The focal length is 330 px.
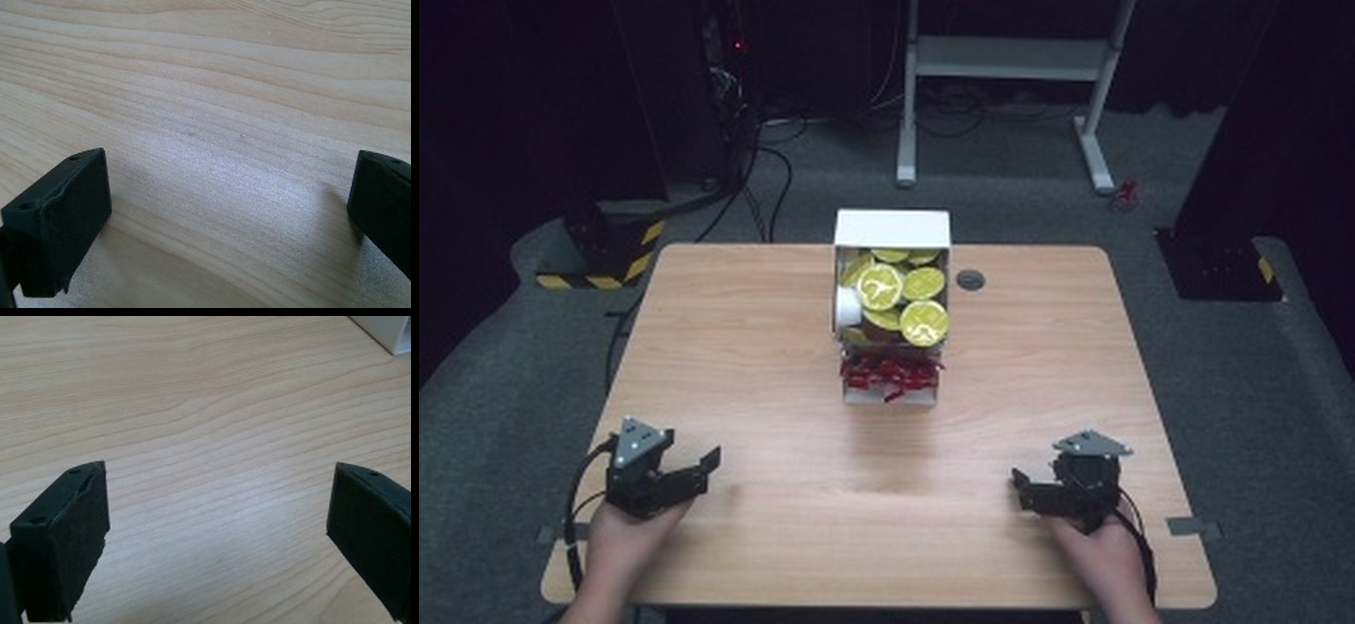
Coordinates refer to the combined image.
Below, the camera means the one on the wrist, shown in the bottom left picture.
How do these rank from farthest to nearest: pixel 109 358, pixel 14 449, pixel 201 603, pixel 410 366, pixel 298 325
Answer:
pixel 298 325, pixel 410 366, pixel 109 358, pixel 14 449, pixel 201 603

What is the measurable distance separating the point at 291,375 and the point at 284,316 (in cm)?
7.4

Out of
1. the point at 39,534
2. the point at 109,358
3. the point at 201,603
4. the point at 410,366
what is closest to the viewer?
the point at 39,534

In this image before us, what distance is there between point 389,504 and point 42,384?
0.19 m

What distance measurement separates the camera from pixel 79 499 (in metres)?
0.08

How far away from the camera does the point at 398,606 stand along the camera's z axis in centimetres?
7.4

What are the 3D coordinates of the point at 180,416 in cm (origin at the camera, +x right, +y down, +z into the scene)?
(-1.4, -3.0, 18.5)

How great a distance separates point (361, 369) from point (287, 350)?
51 mm

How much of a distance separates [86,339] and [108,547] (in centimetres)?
15.4

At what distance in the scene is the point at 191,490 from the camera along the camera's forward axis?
0.518 ft

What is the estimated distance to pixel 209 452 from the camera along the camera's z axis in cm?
17.2

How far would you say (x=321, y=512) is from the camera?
0.517 ft

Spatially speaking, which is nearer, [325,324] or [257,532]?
[257,532]

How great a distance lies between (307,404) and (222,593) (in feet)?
0.41

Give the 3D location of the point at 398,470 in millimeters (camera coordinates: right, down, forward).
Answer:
(101, 0, 177)

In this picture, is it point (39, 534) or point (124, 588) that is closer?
point (39, 534)

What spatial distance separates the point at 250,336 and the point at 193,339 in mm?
42

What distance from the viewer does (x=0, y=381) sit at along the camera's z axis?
18.9 cm

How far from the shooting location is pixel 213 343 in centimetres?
22.9

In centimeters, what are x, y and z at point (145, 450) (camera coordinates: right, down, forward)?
(-3.1, -1.0, 16.9)

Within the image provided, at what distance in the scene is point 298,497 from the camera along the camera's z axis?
0.529 ft

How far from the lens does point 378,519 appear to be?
8.0 centimetres

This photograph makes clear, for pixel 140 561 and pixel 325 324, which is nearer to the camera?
pixel 140 561
